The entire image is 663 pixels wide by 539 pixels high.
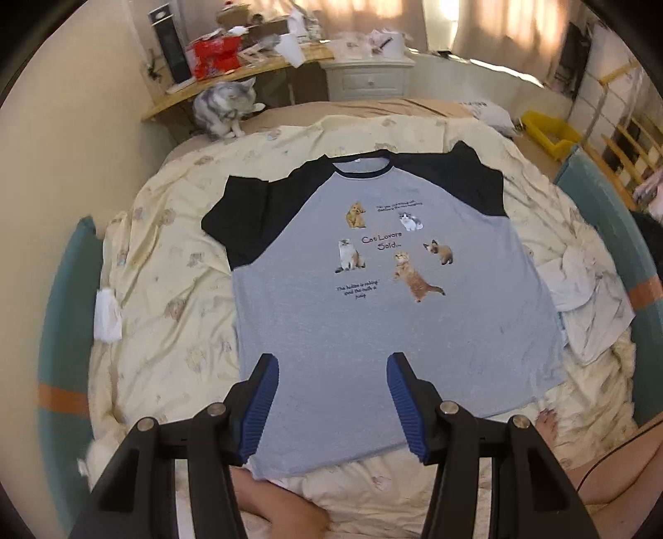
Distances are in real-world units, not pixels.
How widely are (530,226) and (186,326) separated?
0.889m

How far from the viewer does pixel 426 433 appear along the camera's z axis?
67 mm

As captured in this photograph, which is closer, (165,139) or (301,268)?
(301,268)

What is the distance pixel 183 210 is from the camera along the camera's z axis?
0.619 meters

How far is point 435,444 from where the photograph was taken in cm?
6.3

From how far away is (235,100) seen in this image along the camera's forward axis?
657 mm

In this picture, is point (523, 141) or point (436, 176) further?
point (523, 141)

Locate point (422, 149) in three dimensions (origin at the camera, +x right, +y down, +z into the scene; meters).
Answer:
(0.263, -0.407, 0.625)

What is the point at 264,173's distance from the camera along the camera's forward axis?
0.638m

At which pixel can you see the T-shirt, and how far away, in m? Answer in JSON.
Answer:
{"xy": [372, 323], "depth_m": 0.465}

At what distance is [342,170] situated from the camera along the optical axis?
0.609 meters

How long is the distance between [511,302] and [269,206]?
0.605m

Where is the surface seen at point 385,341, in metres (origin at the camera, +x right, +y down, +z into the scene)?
(0.097, 0.091, 0.449)

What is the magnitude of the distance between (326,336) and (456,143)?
2.180 feet

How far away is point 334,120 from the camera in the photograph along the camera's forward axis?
68.0 cm

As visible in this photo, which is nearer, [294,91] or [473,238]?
[473,238]

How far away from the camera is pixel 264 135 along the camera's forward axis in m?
0.682

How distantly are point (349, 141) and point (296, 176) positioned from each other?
195 mm
